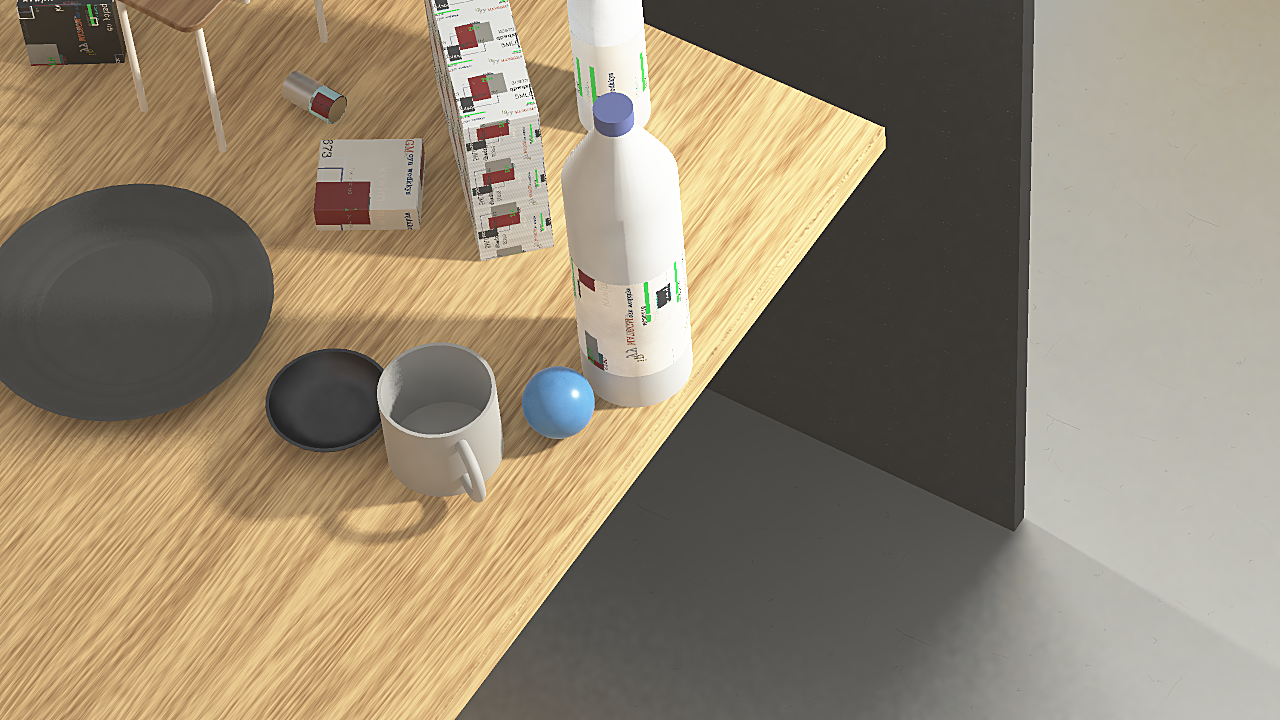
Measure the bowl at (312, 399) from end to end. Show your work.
Physical size ≈ 8.7 cm
Edge pixels: (266, 398), (377, 402)
Size in pixels = √((377 - 266)² + (402 - 398)²) = 111 px
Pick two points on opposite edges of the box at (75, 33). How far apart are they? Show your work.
Physical size ≈ 8.4 cm
Edge pixels: (22, 33), (122, 33)
Size in pixels = 122 - 22 = 100 px
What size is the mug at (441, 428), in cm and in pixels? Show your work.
Physical size ≈ 11.9 cm
Edge pixels: (429, 343), (451, 495)
Size in pixels = √((451 - 429)² + (495 - 343)²) = 154 px
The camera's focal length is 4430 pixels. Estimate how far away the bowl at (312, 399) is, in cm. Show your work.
Depth = focal length · physical size / size in pixels = 4430 · 8.7 / 111 = 347.2 cm
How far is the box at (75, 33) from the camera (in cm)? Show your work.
Depth = focal length · physical size / size in pixels = 4430 · 8.4 / 100 = 372.1 cm
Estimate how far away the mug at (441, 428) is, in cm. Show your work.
Depth = focal length · physical size / size in pixels = 4430 · 11.9 / 154 = 342.3 cm
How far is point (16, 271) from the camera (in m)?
3.583
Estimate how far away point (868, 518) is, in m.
4.431
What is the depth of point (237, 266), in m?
3.574
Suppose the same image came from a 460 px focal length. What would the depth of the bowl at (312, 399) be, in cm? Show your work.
Depth = focal length · physical size / size in pixels = 460 · 8.7 / 111 = 36.1 cm
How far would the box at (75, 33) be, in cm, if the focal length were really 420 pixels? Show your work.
Depth = focal length · physical size / size in pixels = 420 · 8.4 / 100 = 35.3 cm
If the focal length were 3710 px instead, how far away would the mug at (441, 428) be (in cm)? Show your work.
Depth = focal length · physical size / size in pixels = 3710 · 11.9 / 154 = 286.7 cm
